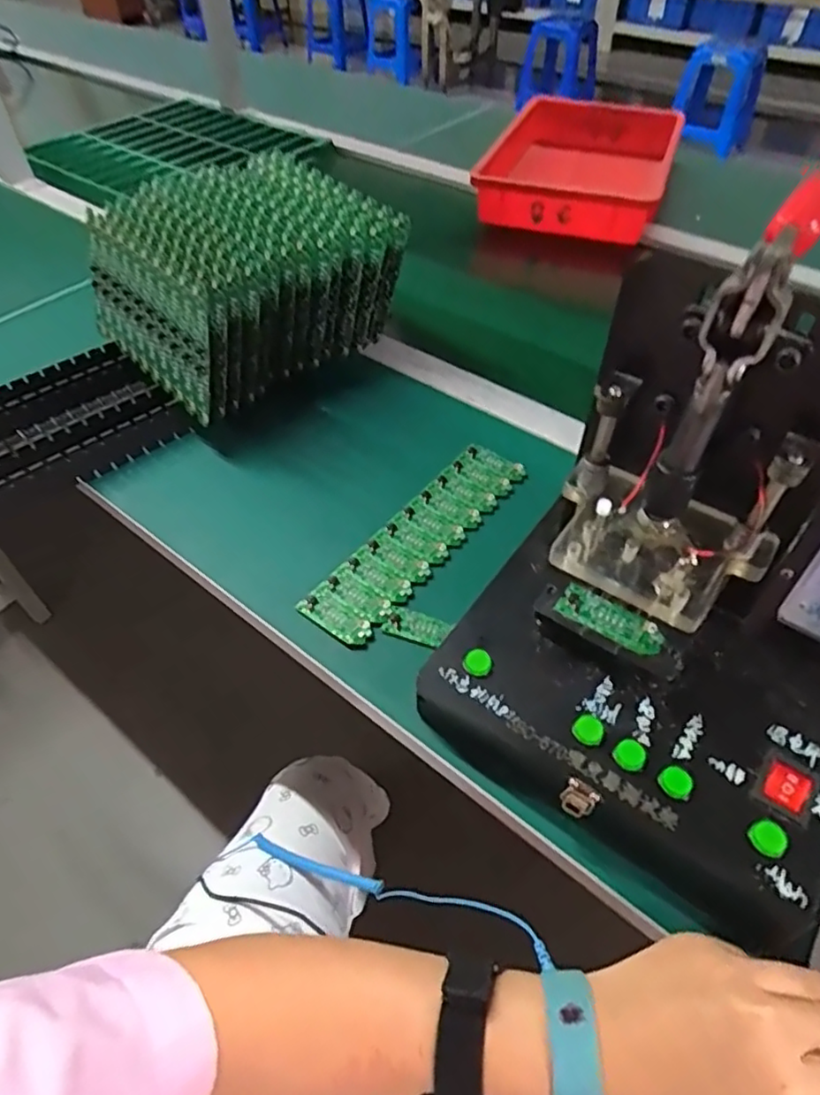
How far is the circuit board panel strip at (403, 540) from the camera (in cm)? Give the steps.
Endpoints: (335, 640), (524, 467)
Actual size ~ 20.7 cm
Size in the image = sqrt((524 - 335)**2 + (640 - 467)**2) = 256 px
Focal length ~ 620 px
Distance = focal length * actual size / size in the image = 620 * 20.7 / 256 = 50.1 cm
